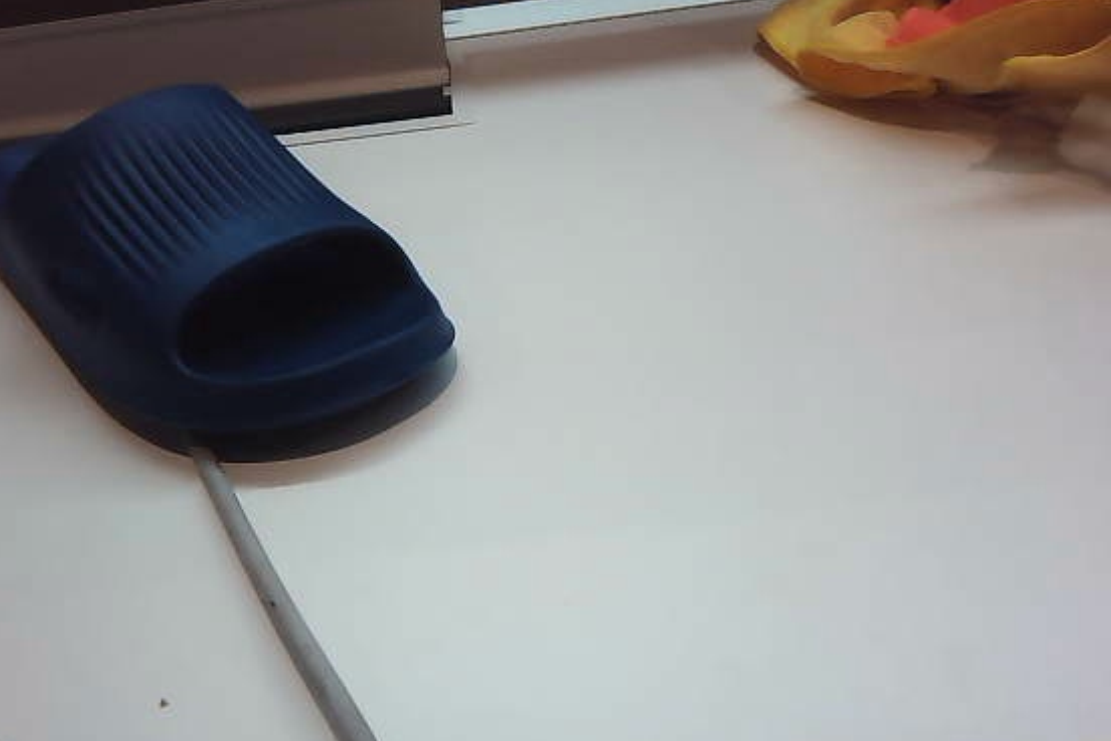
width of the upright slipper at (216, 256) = 15.4 centimeters
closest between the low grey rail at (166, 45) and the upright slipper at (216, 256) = the upright slipper
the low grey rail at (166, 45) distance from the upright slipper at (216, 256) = 35.0 centimeters
